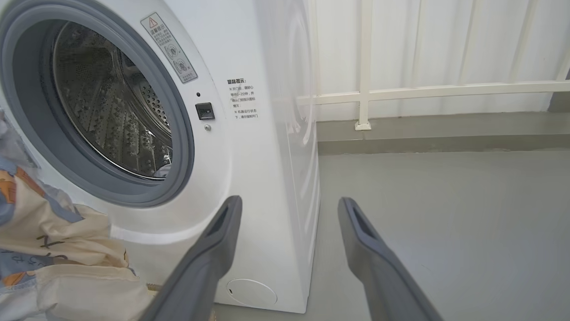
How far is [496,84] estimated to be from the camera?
35.11 inches

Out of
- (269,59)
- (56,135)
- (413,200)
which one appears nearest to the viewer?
(269,59)

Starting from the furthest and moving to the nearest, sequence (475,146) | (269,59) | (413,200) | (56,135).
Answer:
(475,146) > (413,200) > (56,135) > (269,59)

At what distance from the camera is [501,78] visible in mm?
901

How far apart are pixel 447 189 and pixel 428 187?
5.5 cm

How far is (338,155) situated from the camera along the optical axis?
1076mm

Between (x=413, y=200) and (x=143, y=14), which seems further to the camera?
(x=413, y=200)

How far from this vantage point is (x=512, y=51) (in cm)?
85.0

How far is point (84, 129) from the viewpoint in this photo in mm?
488

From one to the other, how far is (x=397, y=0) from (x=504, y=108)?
660 millimetres

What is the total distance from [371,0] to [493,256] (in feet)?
2.861

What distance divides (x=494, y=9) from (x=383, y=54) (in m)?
0.384

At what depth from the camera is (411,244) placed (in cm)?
61.4

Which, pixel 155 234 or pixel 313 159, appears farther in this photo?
pixel 313 159

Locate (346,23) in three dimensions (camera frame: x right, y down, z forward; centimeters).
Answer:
(23.1, -51.6, 90.9)

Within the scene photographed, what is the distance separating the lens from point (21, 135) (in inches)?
15.69

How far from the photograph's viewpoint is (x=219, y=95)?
10.90 inches

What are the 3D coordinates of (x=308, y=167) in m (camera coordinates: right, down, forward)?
(0.052, 0.017, 0.529)

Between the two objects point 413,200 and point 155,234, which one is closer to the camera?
point 155,234

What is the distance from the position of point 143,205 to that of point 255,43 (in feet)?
1.155

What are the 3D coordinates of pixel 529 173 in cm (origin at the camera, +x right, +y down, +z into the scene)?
(79.7, 4.3, 75.8)

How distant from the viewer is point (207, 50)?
254 mm

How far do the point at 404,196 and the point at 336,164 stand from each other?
307 millimetres
